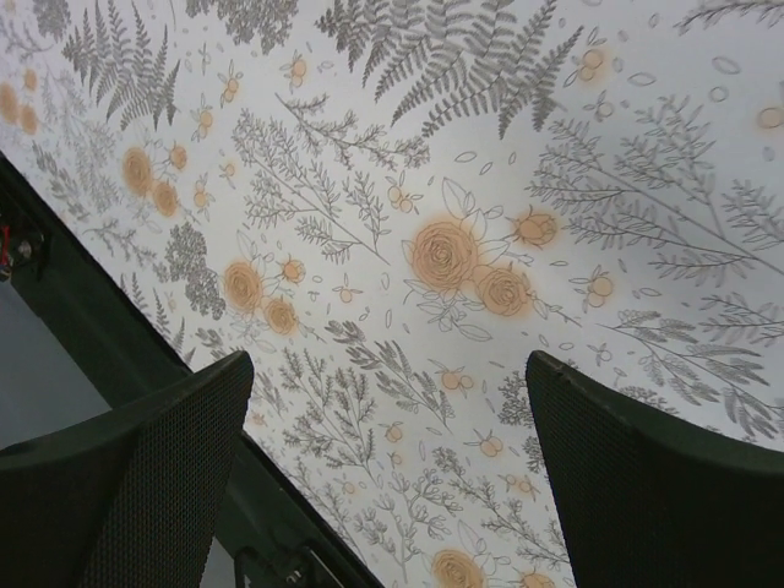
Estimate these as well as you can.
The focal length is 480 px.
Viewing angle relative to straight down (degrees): 32°
